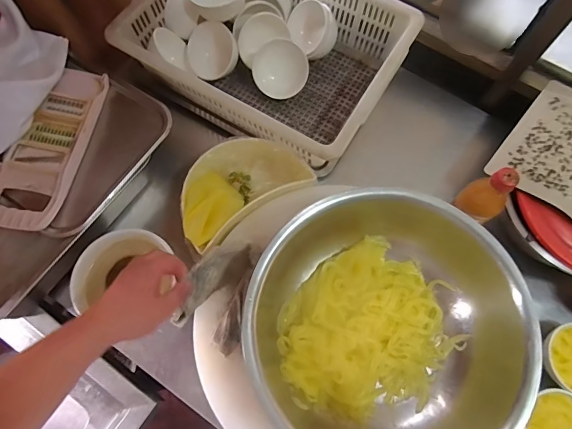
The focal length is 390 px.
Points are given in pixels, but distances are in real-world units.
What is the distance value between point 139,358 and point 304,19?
0.748 meters

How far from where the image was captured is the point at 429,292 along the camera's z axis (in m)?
0.628

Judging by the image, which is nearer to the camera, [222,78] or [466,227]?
[466,227]

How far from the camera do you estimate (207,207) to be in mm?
675

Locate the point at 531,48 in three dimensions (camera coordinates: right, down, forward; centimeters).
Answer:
(44.4, -30.1, 69.0)

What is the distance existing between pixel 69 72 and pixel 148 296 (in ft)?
1.625

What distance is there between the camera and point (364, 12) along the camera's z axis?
0.800 metres

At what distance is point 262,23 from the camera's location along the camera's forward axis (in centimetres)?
79.5

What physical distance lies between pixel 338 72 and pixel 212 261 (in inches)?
20.61

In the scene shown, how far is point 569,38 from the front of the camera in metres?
1.894

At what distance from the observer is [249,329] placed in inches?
20.16

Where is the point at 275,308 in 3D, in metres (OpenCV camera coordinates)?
(-0.015, 0.145, 0.601)

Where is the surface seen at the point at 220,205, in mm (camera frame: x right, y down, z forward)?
(-114, -15, 683)

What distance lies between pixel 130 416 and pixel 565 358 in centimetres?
71.8

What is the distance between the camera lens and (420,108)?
87.6 centimetres

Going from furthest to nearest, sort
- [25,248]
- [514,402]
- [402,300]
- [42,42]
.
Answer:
[42,42], [25,248], [402,300], [514,402]

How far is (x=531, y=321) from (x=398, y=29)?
59.8cm

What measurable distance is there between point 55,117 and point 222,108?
0.976 feet

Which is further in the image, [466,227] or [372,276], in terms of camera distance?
[372,276]

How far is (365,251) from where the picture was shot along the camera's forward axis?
640 mm

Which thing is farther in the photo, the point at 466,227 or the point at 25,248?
the point at 25,248

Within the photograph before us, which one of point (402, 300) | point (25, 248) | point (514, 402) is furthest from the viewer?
point (25, 248)

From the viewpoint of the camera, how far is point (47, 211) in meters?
0.615
